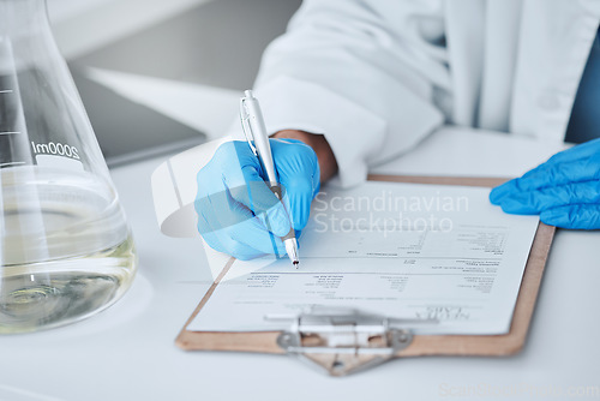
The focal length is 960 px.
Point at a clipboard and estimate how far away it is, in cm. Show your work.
Location: (384, 330)
Edges: (183, 348), (539, 283)
Size in pixels = sqrt((539 - 183)^2 + (348 - 283)^2) = 362 px
Actual size: about 21.5 cm
Depth = focal length * actual size / size in pixels = 960 * 21.5 / 362 = 57.0 cm
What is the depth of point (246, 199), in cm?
68.0
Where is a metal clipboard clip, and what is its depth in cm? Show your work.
Location: (345, 337)
Edges: (277, 337), (436, 323)
Size in pixels = sqrt((436 - 277)^2 + (337 - 323)^2) = 160 px
Actual size: about 9.4 cm
Depth = focal length * actual size / size in pixels = 960 * 9.4 / 160 = 56.4 cm
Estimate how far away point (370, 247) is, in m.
0.678
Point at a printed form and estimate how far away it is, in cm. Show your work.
Location: (387, 263)
Edges: (216, 287), (531, 241)
Size in pixels = sqrt((531 - 216)^2 + (287 - 241)^2) = 318 px
Actual size: about 21.6 cm
Depth = focal length * actual size / size in pixels = 960 * 21.6 / 318 = 65.2 cm
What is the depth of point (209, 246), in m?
0.702
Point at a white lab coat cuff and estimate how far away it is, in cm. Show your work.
Location: (323, 120)
Edges: (261, 87), (375, 153)
Size in pixels = sqrt((375 - 261)^2 + (153 - 87)^2) = 132 px
Actual size: about 11.6 cm
Depth = focal length * actual size / size in pixels = 960 * 11.6 / 132 = 84.4 cm
